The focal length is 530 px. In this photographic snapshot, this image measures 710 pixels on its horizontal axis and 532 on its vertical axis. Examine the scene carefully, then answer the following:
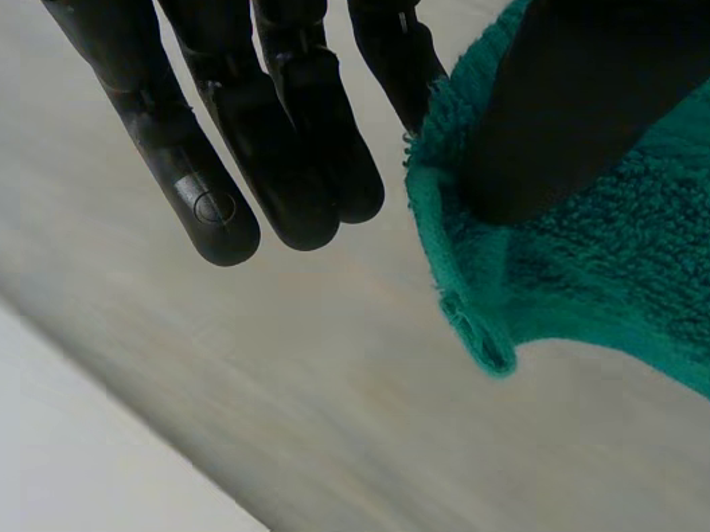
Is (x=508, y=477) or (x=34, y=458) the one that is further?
(x=34, y=458)

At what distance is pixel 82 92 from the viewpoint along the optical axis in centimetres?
61.5

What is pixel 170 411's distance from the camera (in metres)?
0.57

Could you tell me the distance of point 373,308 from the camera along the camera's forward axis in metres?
0.53

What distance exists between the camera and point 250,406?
0.55 m

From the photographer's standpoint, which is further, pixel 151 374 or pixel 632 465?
pixel 151 374

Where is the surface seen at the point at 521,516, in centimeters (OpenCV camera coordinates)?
(15.3, 23.1, 48.4)

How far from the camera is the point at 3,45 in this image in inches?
25.38

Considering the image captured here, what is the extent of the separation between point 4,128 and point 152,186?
0.714 feet

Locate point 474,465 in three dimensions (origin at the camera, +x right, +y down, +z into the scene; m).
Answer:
(0.112, 0.188, 0.496)

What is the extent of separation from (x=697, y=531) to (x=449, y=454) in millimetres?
219

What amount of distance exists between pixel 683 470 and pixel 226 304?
458 mm

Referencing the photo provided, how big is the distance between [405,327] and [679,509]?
0.29 meters

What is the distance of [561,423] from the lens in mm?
481

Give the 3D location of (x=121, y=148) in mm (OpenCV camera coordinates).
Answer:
(-265, -134, 600)

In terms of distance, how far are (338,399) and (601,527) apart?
265mm

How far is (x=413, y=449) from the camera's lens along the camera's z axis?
0.51 metres

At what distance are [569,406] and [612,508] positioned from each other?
0.10 metres

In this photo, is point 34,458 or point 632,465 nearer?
point 632,465

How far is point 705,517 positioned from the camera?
0.45 m

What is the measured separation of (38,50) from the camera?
2.076 ft
